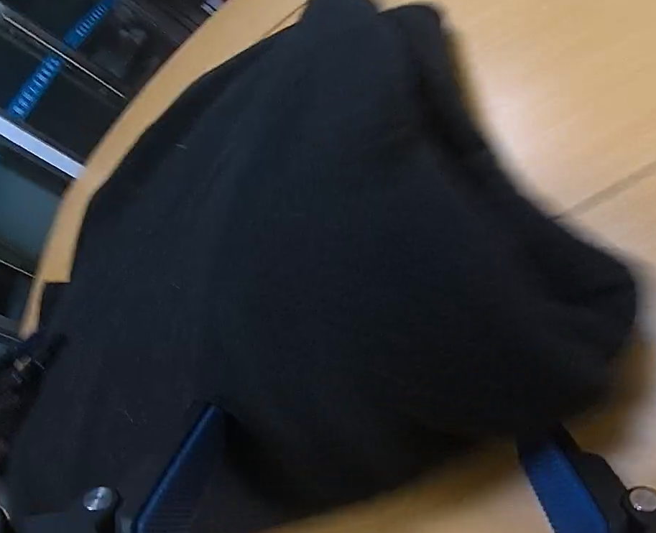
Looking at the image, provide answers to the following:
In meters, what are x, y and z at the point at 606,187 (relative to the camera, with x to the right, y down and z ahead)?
(0.105, -0.031, 0.142)

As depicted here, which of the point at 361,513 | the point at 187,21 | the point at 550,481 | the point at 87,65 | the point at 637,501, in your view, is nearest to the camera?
the point at 637,501

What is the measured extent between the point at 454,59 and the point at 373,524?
0.243m

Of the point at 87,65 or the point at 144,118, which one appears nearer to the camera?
the point at 144,118

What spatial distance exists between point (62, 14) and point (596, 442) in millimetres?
4047

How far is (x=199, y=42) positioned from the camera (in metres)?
0.747

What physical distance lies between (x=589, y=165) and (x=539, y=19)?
114 mm

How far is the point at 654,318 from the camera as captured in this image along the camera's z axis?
0.113 m

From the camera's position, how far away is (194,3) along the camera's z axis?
13.815 ft

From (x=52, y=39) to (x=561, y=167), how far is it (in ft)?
11.548

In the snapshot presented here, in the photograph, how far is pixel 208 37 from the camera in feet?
2.344

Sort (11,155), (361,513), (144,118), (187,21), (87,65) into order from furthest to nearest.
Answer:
(187,21), (87,65), (11,155), (144,118), (361,513)

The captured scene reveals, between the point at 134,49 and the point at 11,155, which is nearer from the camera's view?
the point at 11,155

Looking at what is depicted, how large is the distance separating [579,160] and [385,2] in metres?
0.258

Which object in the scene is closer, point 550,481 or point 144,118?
point 550,481

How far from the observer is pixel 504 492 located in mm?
122

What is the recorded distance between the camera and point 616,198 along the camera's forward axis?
0.453 feet

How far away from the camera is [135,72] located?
3231 millimetres

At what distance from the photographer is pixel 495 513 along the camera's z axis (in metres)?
0.120

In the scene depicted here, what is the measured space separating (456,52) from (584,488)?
24.0cm

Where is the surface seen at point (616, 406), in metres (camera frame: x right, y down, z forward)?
(0.089, 0.043, 0.111)

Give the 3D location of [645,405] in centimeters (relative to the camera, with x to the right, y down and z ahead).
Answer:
(9.6, 4.2, 10.4)

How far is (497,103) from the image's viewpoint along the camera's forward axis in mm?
197
